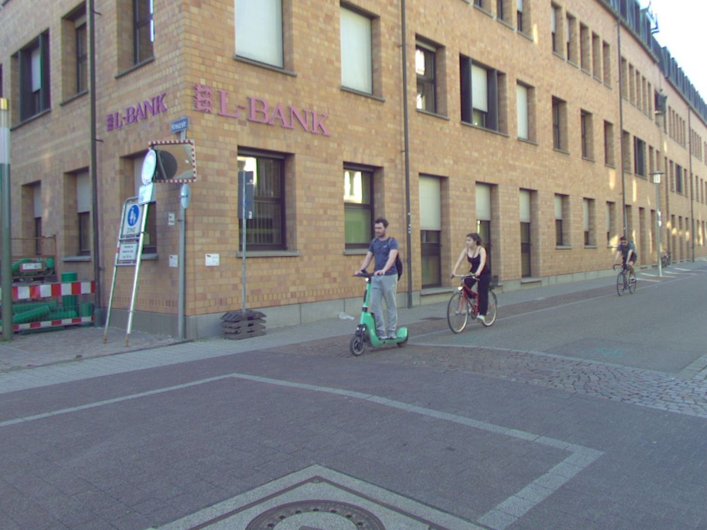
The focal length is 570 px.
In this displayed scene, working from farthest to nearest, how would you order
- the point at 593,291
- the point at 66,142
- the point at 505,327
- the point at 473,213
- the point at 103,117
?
1. the point at 593,291
2. the point at 473,213
3. the point at 66,142
4. the point at 103,117
5. the point at 505,327

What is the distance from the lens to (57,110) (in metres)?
14.0

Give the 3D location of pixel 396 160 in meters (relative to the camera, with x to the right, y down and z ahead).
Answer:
(1.13, -2.65, 14.61)

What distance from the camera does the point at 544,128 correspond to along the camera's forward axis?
2142 centimetres

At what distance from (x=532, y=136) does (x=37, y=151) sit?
16326mm

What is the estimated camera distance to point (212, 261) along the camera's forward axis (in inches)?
411

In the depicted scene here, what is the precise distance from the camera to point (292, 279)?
469 inches

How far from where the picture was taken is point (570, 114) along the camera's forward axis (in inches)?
919

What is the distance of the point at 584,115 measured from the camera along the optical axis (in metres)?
25.1

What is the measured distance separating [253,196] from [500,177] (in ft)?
35.7

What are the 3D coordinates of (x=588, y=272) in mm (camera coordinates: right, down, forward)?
(10075, 314, 24455)

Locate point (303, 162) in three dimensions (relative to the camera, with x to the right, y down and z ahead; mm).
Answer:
(-1080, -2157, 12161)

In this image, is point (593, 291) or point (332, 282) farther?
point (593, 291)

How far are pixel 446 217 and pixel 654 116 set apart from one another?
25.3 meters

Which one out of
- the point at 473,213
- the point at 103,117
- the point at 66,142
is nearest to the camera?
the point at 103,117

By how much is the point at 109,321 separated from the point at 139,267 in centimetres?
152

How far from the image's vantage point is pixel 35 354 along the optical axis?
30.1ft

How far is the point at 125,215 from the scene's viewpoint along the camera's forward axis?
10.2m

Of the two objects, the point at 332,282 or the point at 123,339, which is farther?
the point at 332,282

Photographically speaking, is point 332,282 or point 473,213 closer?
point 332,282

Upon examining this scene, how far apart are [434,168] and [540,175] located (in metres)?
7.00

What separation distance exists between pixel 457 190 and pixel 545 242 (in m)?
6.28

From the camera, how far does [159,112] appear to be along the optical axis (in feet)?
34.9
